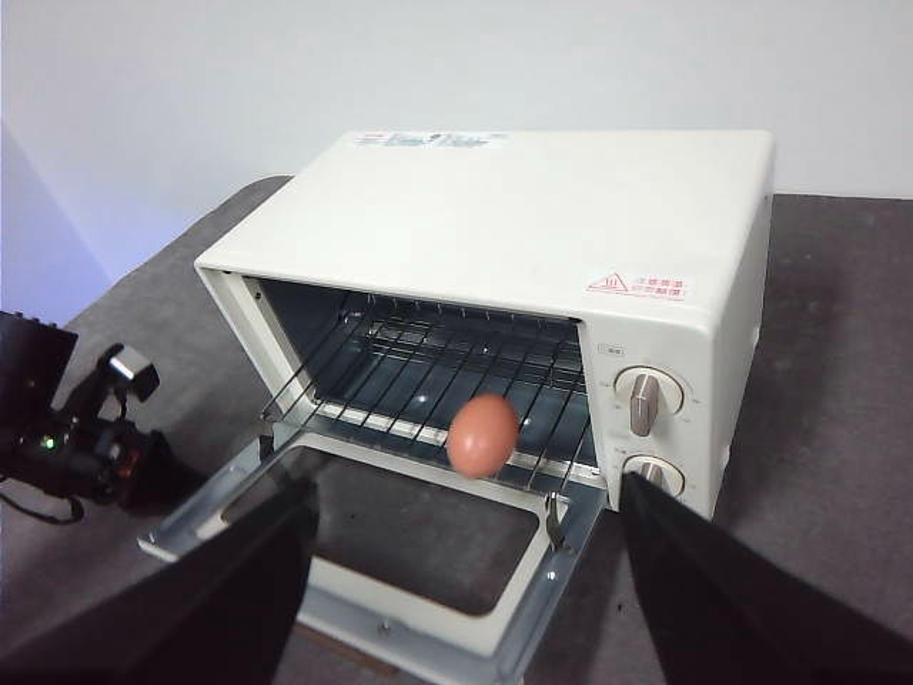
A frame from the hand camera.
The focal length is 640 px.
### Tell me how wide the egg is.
4.1 centimeters

